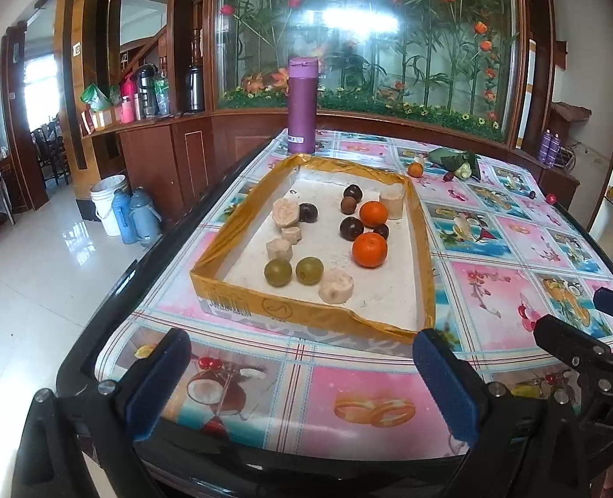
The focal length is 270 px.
does the camera sit more than 200 cm from the point at 154,185
(yes/no)
no
Depth order question: does the shallow yellow-rimmed box tray seen at 305,314 come after the purple flask seen at 302,106 going away from the camera? (yes/no)
no
Can you measure the shallow yellow-rimmed box tray seen at 305,314 to the purple flask seen at 302,106?
Just about 48.0 cm.
depth of the point at 236,465
I'd estimate 11.2 cm.
Can you tell if the point at 219,207 is closer to the camera than the point at 327,329? (yes/no)
no
